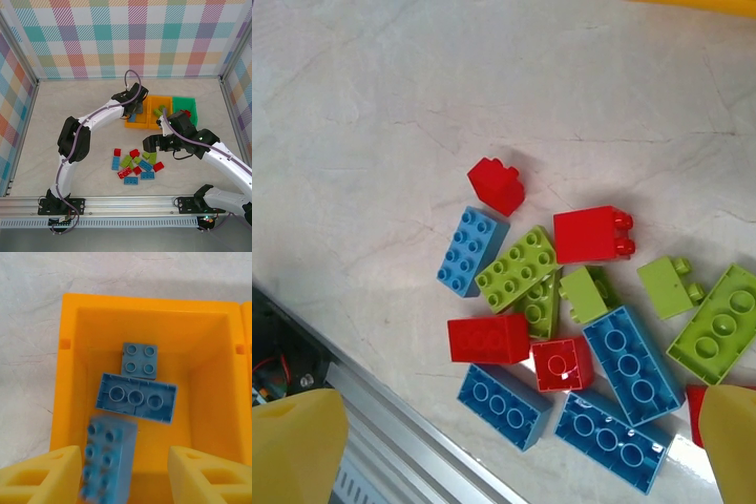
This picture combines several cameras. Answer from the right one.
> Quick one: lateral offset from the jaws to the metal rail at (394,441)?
11.0 cm left
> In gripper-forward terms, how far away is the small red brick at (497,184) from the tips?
20.9 cm
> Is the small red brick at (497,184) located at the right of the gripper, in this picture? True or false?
false
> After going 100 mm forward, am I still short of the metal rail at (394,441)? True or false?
true
